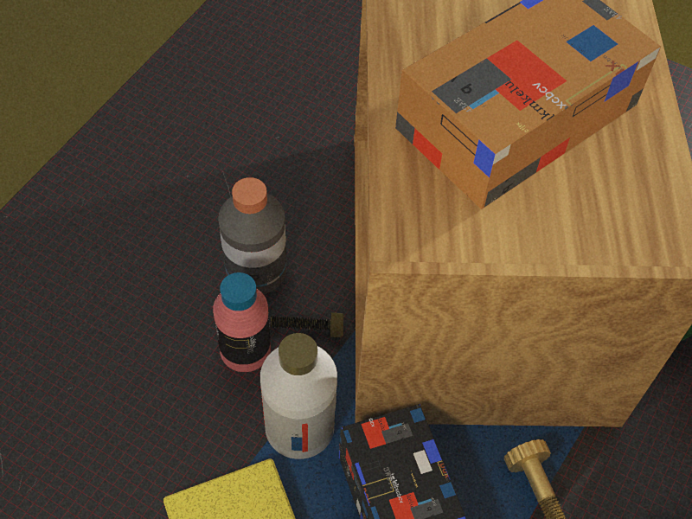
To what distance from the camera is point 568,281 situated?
0.66 metres

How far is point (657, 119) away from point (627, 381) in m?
0.21

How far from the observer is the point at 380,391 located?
80.6 cm

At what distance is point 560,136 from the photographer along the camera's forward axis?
26.90 inches

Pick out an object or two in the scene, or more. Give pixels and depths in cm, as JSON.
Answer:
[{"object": "box", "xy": [522, 91], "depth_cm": 66.0}, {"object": "bolt", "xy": [301, 323], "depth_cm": 89.8}]

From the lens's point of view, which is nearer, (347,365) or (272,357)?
(272,357)

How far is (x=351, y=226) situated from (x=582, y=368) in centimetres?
30.3

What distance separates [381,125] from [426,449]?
26.2 cm

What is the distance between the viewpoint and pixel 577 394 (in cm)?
81.1

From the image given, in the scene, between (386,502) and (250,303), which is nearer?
(386,502)

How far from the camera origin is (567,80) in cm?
66.7

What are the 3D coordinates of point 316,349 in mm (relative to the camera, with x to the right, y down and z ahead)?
(-23, 68, 737)

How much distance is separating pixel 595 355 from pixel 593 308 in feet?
0.25

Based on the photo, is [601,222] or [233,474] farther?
[233,474]

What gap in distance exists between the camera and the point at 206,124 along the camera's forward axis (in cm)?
104.5

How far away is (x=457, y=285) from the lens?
2.178ft

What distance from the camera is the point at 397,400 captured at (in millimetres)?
821

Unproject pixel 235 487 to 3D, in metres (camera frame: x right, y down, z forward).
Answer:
(-0.090, 0.187, 0.790)
